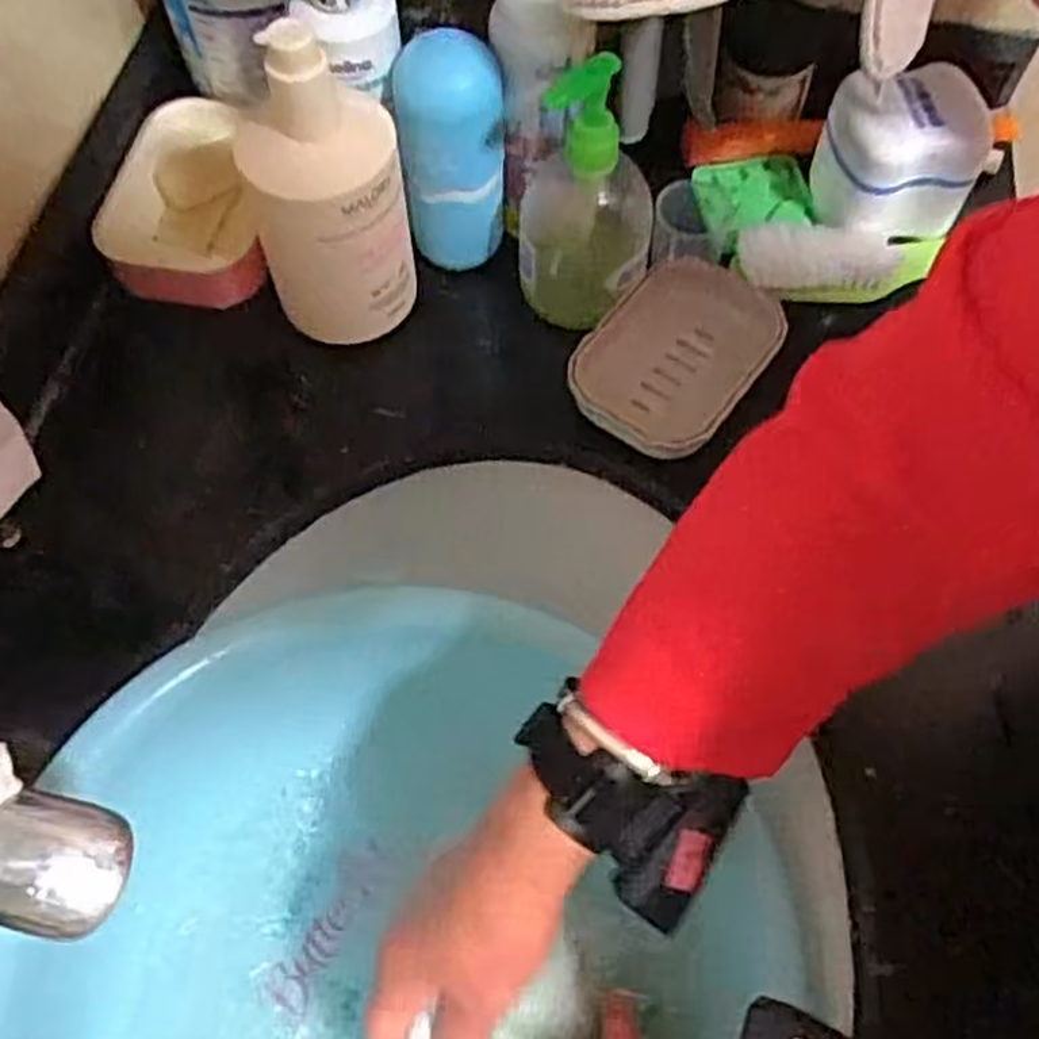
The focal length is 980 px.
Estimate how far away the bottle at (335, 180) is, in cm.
48.9
